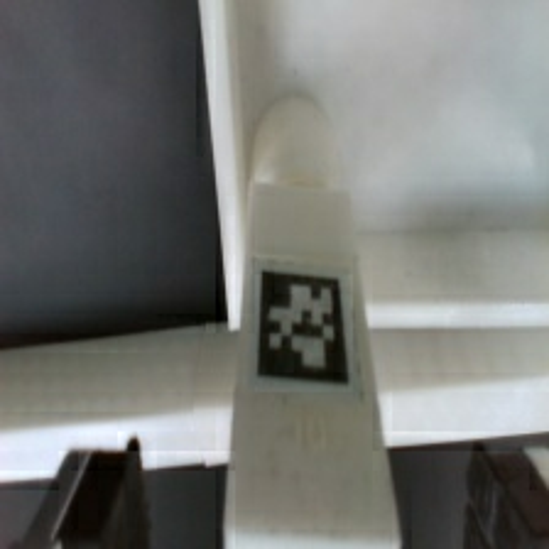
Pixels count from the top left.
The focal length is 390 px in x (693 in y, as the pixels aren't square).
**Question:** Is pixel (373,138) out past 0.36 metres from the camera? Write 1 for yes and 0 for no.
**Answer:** 0

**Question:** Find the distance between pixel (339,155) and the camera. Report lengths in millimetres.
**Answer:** 148 millimetres.

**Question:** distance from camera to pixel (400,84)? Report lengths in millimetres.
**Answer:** 141 millimetres.

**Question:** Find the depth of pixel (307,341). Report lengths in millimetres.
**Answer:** 89 millimetres.

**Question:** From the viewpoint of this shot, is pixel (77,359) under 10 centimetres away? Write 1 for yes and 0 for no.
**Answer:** 0

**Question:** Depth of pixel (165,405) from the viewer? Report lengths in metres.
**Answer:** 0.168 metres.

